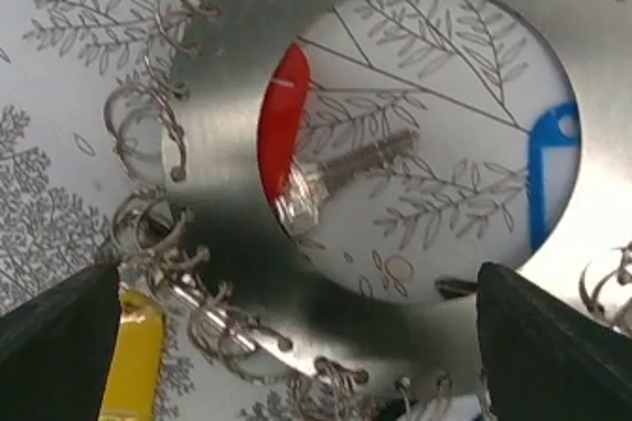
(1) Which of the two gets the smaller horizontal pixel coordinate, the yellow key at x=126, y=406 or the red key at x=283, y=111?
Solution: the yellow key
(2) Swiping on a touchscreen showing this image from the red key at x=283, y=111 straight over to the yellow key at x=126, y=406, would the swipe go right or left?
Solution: left
